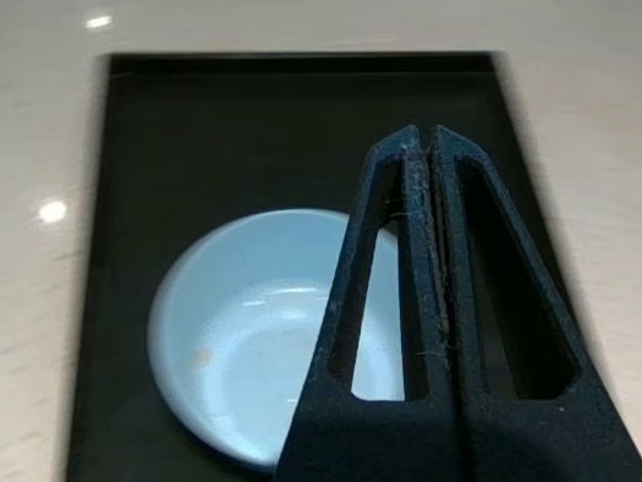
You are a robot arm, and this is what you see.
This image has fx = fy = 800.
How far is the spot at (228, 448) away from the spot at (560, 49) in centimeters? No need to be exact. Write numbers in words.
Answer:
Thirty-eight centimetres.
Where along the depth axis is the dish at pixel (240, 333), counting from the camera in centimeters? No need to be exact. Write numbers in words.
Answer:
Thirty-nine centimetres.
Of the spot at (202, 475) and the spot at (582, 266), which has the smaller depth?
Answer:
The spot at (202, 475).
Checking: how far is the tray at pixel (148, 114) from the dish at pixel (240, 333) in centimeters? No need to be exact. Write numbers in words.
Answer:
Fifteen centimetres.
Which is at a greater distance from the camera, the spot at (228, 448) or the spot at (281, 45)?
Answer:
The spot at (281, 45).
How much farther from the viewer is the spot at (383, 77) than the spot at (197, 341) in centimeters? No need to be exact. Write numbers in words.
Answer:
Thirteen centimetres.
